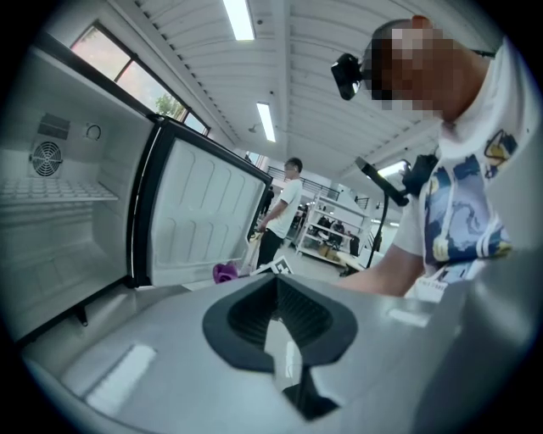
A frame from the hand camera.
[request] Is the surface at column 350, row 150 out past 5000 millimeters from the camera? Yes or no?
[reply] No.
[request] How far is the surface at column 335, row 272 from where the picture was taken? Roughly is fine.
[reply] It's 279 centimeters away.
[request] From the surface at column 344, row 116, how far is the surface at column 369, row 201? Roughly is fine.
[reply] About 319 centimeters, straight-line.
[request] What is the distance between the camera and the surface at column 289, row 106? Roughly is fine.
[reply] Roughly 176 centimeters.
